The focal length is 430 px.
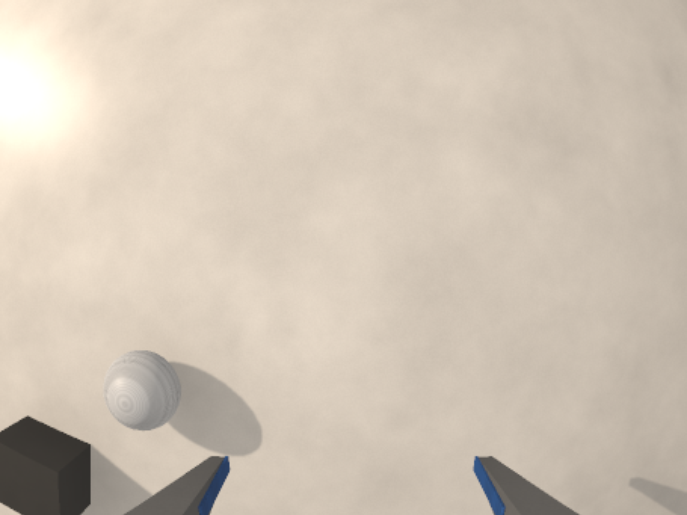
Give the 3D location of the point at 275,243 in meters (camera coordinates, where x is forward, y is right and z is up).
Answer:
(0.207, -0.033, 0.007)

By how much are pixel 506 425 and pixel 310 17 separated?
0.245m

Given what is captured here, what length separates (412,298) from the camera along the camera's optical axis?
0.685 feet

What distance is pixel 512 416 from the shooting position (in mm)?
211

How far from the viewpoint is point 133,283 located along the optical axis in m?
0.207

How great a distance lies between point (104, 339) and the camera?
207mm

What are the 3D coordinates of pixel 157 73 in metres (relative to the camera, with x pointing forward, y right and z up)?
(0.205, -0.100, 0.101)

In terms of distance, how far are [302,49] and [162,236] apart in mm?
120

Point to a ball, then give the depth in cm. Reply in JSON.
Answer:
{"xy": [142, 390], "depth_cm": 17.1}

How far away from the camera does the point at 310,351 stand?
0.685 feet

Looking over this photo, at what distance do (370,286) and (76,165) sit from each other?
0.576 ft

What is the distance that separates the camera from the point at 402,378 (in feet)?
0.688

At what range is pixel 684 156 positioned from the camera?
8.26 inches

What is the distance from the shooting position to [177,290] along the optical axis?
0.207 meters

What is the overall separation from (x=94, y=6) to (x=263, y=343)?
0.750 feet

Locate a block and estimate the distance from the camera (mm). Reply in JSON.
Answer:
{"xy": [41, 473], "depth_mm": 170}
